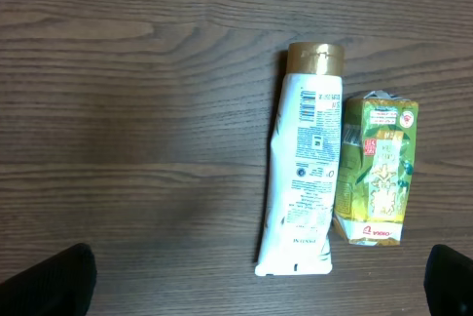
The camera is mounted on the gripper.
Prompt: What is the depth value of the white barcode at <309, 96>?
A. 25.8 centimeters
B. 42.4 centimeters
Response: A

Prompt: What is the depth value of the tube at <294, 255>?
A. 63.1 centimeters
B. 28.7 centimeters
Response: B

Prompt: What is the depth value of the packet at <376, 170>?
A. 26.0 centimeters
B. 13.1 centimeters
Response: A

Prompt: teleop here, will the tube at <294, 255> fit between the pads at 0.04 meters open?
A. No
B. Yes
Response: A

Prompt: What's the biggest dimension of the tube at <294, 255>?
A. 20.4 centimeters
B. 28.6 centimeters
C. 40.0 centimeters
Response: A

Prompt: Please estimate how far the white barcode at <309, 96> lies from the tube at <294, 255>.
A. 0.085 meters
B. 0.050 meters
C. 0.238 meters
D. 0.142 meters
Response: D

